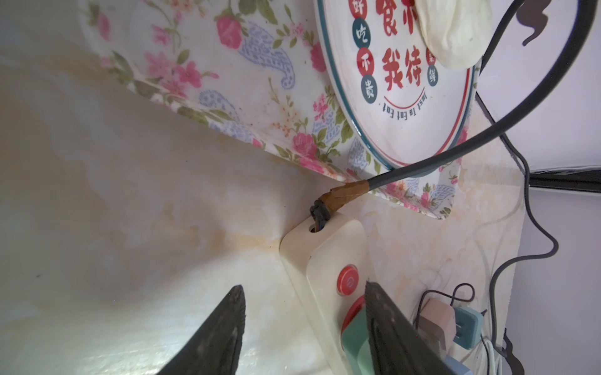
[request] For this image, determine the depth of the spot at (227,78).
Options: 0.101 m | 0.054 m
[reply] 0.101 m
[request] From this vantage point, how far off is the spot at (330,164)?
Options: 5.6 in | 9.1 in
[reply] 5.6 in
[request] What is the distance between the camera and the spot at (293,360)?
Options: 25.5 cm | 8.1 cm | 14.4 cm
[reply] 14.4 cm
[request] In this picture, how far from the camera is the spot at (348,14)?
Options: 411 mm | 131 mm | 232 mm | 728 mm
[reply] 131 mm
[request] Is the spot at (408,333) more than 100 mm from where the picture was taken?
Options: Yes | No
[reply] No
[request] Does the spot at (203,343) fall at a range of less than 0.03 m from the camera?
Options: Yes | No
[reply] No
